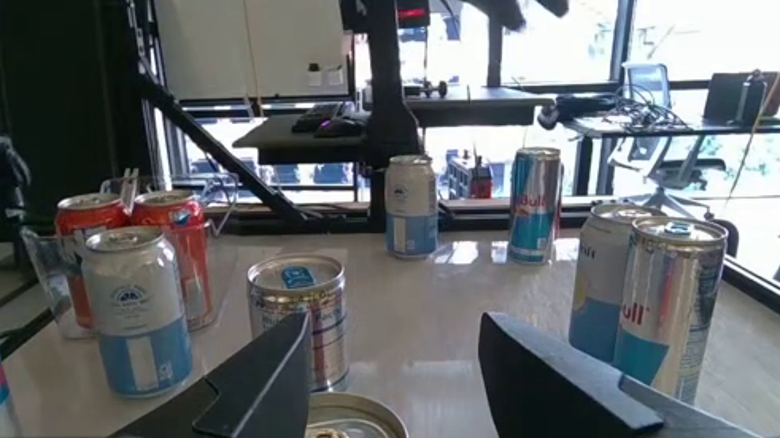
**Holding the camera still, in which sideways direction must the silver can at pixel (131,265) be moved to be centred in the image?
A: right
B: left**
A

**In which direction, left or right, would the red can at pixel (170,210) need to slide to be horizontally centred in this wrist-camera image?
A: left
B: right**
B

